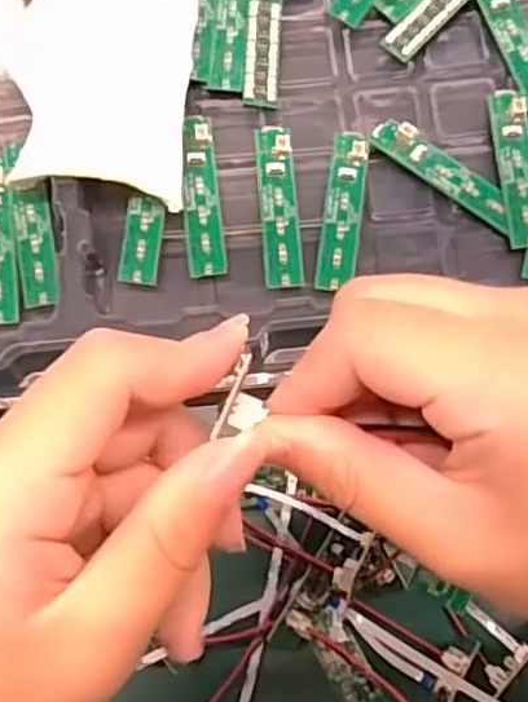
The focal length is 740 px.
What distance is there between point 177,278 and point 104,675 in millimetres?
234

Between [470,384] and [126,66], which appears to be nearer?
[470,384]

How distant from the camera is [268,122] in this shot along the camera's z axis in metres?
0.382

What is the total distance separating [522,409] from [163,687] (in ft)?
0.844

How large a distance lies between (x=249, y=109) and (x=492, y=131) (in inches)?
4.75

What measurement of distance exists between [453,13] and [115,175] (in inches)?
7.57

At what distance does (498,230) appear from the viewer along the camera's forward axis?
0.356 m

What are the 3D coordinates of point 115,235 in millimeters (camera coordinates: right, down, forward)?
(-70, -54, 355)

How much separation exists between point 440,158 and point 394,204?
31 mm

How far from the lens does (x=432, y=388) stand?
0.472 feet

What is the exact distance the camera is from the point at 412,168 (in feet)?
1.201

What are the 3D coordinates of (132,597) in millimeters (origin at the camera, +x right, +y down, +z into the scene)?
(-26, 49, 144)

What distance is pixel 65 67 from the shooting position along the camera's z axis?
1.192 ft

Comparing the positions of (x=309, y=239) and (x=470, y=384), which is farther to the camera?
(x=309, y=239)

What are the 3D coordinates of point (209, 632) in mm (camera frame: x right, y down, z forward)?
(-24, 123, 316)

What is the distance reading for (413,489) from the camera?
15.7 cm

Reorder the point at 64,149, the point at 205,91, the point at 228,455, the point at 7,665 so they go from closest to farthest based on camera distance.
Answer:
1. the point at 7,665
2. the point at 228,455
3. the point at 64,149
4. the point at 205,91

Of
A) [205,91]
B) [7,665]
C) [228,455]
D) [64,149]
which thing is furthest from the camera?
[205,91]

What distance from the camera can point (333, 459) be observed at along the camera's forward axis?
162 millimetres

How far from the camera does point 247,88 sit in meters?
0.382

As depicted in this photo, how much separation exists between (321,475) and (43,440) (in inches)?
2.43

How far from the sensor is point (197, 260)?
0.352 metres

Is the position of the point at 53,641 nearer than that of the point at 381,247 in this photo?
Yes
